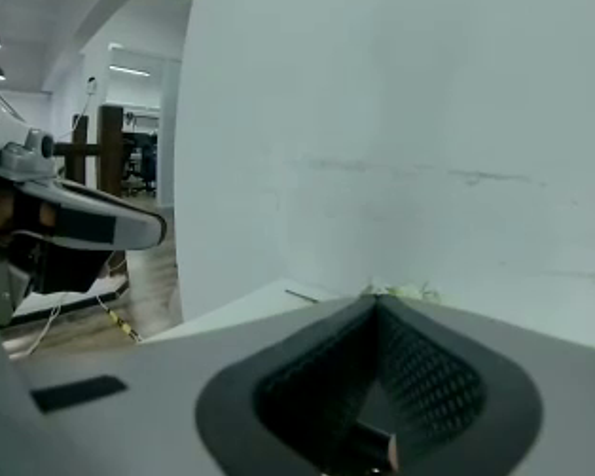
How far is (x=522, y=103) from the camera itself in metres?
0.327

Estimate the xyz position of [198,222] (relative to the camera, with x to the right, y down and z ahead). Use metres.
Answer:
(-0.342, -0.044, 1.021)

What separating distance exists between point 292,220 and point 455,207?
1.270ft

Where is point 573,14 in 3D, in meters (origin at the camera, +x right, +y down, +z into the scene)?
(0.425, -0.335, 0.221)

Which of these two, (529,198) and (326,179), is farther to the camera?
(326,179)

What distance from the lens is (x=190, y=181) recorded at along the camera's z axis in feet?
3.321

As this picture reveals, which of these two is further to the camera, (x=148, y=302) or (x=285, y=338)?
(x=148, y=302)

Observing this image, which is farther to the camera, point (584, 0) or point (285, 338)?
point (584, 0)

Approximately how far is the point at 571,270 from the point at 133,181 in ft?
18.915

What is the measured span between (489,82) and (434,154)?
6.36 inches

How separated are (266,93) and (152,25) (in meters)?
4.707

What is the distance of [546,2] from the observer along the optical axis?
242 millimetres

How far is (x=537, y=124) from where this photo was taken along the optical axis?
0.320 metres

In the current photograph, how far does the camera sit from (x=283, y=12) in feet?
1.986

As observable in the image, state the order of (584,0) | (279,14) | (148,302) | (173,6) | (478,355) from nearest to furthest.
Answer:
(478,355) → (584,0) → (279,14) → (148,302) → (173,6)

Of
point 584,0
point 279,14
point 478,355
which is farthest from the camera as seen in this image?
point 279,14

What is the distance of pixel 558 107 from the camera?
29.1cm

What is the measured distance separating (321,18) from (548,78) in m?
0.510

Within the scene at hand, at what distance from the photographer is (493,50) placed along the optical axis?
32.9 cm

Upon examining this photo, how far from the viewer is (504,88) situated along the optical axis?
33.7 centimetres

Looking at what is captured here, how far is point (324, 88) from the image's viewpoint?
1.868ft

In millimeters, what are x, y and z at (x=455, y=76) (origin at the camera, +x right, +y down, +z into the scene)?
(265, -270, 385)

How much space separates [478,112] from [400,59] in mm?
185
